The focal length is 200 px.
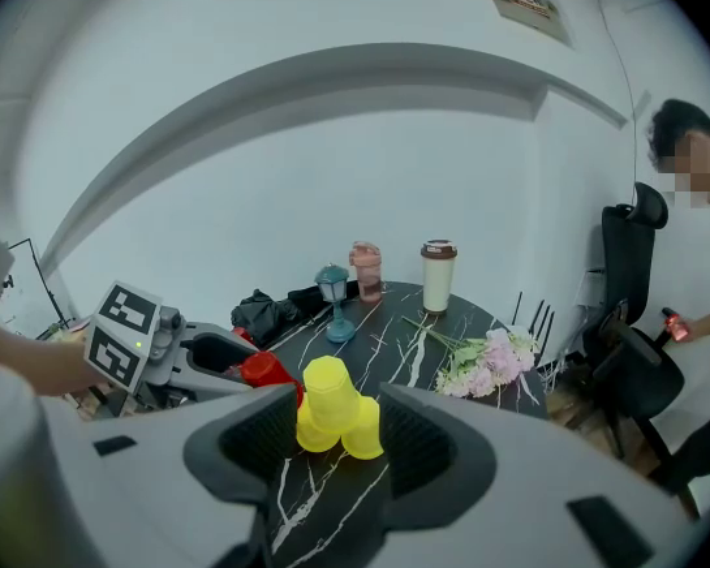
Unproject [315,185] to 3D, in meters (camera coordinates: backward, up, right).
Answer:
(-0.640, 0.348, -0.133)

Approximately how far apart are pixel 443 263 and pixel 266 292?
27.64 inches

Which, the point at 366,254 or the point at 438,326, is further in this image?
the point at 366,254

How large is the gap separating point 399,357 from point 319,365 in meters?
0.247

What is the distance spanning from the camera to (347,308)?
2.010 feet

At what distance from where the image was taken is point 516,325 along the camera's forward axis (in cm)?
86.5

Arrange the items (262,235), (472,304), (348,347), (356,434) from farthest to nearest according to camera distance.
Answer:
(262,235)
(472,304)
(348,347)
(356,434)

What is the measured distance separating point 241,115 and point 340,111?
1.185ft

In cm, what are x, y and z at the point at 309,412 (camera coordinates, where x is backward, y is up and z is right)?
(-22.2, -16.7, -5.7)

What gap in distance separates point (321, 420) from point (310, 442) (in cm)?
8.8

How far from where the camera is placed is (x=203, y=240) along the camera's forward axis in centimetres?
69.9

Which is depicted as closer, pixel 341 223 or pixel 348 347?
pixel 348 347

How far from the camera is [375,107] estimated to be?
21.12 inches

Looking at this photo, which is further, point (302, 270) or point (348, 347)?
point (302, 270)

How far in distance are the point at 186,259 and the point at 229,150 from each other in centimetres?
53.5

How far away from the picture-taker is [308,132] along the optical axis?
1.847 feet

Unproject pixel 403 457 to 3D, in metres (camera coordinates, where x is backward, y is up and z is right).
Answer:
(-0.075, -0.084, 0.025)

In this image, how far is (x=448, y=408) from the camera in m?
0.069

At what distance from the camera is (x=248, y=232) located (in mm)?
698

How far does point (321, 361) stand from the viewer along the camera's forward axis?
210 millimetres

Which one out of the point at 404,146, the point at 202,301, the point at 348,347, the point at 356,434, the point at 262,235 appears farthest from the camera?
the point at 202,301

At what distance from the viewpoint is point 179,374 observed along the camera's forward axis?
0.466 ft

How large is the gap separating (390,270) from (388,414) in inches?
27.89
